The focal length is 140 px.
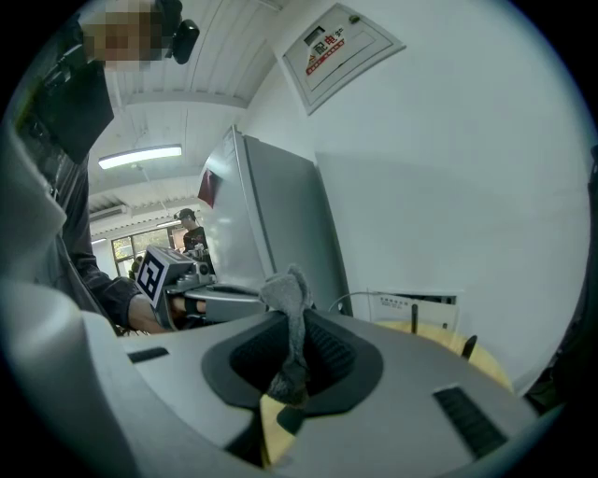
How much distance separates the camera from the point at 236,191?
0.437 meters

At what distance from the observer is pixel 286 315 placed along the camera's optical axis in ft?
0.313

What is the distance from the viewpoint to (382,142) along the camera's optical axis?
35.3 cm

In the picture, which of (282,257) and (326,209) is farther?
(326,209)

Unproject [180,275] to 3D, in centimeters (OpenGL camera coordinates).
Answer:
(-16.5, -5.3, -16.2)

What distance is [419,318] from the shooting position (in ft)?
1.122

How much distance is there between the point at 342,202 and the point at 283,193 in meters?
0.240

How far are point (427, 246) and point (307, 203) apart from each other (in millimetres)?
534

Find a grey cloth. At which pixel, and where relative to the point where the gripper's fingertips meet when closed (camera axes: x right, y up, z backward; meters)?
(291,289), offset (0.002, 0.013, 0.002)

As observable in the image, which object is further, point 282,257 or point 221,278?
point 221,278

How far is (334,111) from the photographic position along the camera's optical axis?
0.434 m

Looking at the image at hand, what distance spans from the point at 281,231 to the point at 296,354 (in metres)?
0.450

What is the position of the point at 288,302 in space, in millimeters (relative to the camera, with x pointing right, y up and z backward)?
(-7, -48, -100)

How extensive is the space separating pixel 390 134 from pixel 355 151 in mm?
129

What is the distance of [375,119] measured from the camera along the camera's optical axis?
343mm

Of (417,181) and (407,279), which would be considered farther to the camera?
(407,279)

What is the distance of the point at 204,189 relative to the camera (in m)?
0.551

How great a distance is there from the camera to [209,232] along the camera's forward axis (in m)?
0.671
